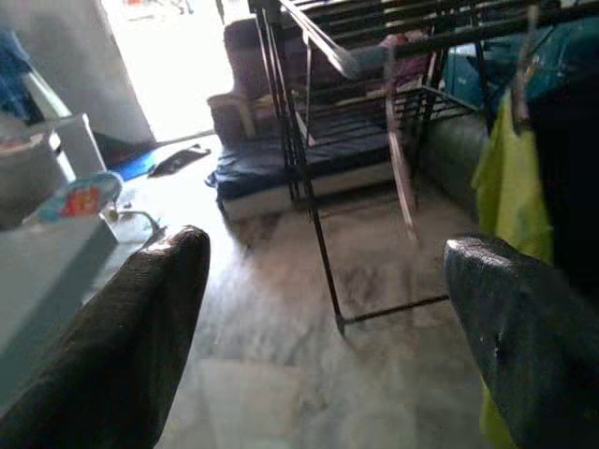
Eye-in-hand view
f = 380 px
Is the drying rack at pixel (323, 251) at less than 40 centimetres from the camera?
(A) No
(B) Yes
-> (A)
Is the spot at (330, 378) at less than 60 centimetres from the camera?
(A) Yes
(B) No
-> (B)
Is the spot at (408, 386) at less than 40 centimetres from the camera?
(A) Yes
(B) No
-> (B)
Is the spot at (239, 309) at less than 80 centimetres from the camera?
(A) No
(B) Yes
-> (A)
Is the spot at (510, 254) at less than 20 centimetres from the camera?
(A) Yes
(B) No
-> (A)
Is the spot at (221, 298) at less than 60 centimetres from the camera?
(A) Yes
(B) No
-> (B)
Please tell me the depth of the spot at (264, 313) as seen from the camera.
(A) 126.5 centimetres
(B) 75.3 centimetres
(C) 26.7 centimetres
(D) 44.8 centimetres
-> (A)
